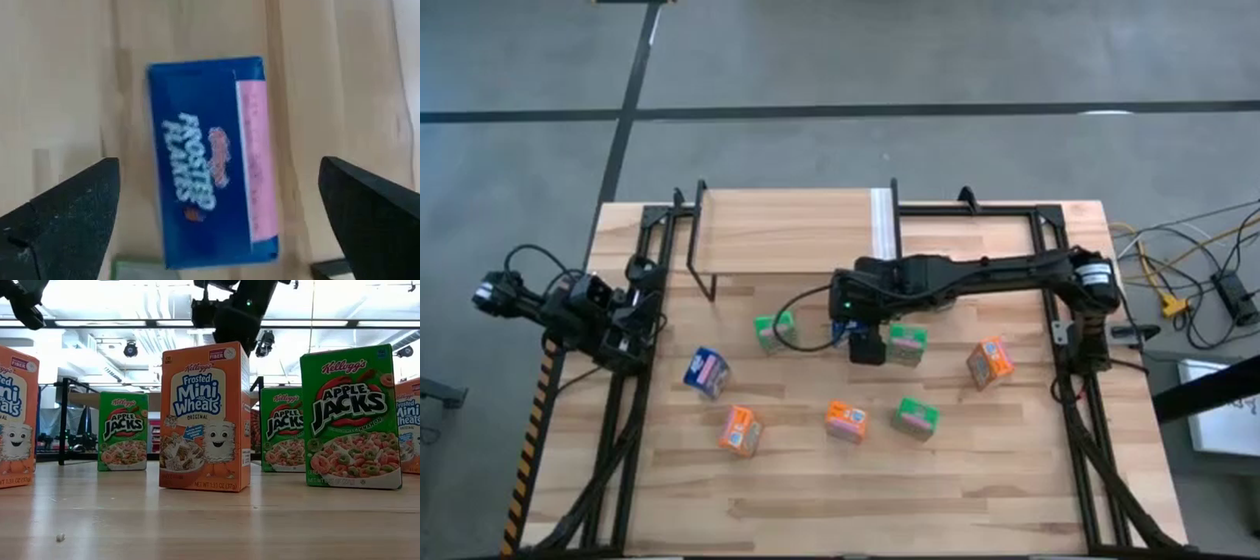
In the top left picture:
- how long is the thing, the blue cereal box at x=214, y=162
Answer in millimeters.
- 69 millimeters.
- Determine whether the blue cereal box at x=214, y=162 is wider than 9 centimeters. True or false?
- False.
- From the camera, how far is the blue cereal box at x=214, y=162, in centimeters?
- 11.6 centimeters.
